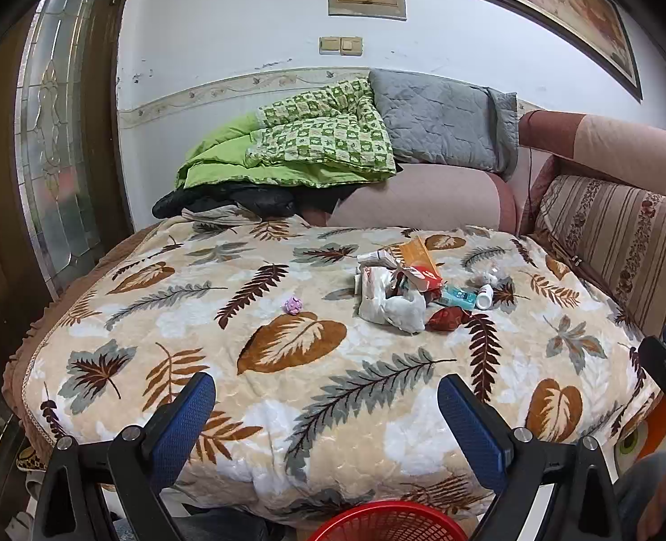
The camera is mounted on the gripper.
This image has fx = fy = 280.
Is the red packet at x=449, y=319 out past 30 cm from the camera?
yes

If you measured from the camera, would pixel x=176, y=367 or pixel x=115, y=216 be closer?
Pixel x=176, y=367 is in front.

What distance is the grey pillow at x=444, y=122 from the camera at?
I'd say 84.4 cm.

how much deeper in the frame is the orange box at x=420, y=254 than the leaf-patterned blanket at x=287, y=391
By about 17.3 cm.

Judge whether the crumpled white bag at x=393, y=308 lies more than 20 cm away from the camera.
yes

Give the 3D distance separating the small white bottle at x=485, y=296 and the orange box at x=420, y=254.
13.8 cm or so.

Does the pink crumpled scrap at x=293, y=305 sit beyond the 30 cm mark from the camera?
yes

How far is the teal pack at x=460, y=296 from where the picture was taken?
Approximately 44.2 cm.

